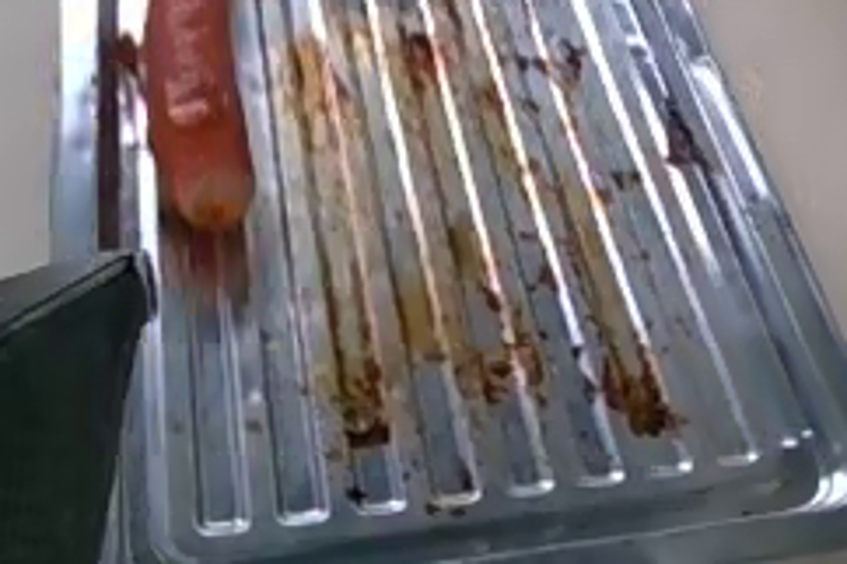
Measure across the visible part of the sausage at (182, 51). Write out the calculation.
Real size ≈ 1.9 cm
Edge pixels: (145, 55), (232, 47)
Size in pixels = √((232 - 145)² + (55 - 47)²) = 87 px
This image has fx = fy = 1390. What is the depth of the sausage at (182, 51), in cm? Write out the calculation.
Depth = focal length × real size / size in pixels = 1390 × 1.9 / 87 = 30.4 cm
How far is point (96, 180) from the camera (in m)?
0.28
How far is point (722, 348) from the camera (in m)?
0.28
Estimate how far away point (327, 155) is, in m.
0.30
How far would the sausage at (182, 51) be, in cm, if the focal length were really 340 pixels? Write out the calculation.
Depth = focal length × real size / size in pixels = 340 × 1.9 / 87 = 7.4 cm
